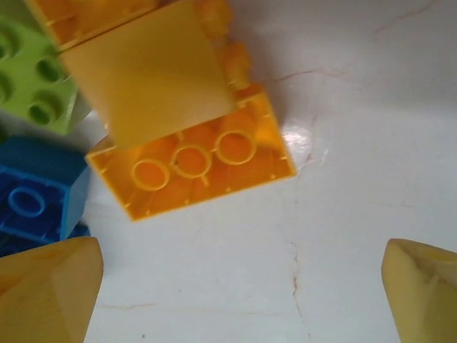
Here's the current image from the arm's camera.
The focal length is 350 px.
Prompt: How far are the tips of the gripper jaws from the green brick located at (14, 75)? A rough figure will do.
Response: 0.09 meters

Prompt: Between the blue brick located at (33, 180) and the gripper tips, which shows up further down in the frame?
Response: the gripper tips

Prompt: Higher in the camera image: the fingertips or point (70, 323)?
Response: the fingertips

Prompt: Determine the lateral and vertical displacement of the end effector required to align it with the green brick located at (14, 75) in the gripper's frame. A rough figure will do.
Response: 0.07 meters to the left, 0.04 meters up

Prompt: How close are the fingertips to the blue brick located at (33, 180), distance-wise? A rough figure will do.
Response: 0.08 meters

